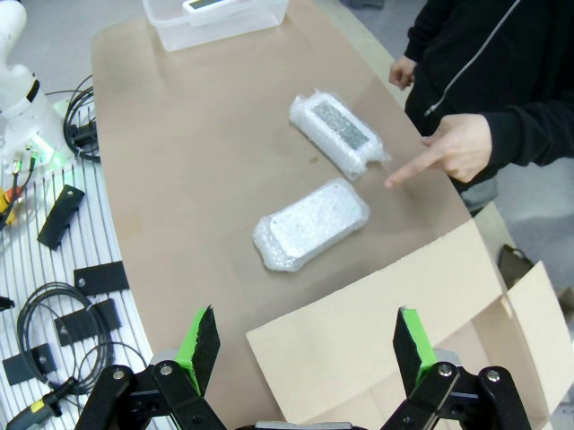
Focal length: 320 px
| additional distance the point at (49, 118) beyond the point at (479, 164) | 223 mm |
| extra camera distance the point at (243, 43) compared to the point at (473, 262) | 263 mm |
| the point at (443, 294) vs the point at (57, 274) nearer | the point at (443, 294) |
